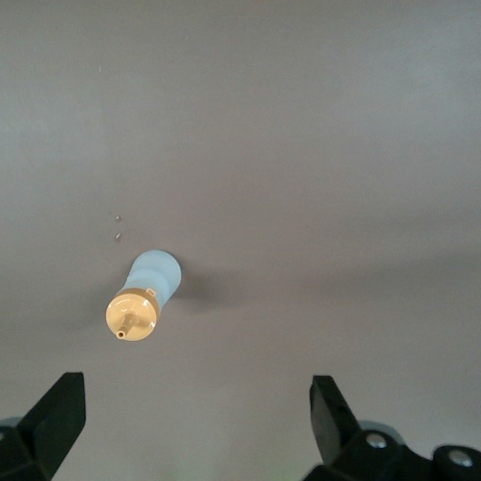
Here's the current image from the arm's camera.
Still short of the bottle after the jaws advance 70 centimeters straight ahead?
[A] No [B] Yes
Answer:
A
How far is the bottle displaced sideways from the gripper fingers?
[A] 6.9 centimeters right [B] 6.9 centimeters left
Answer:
B
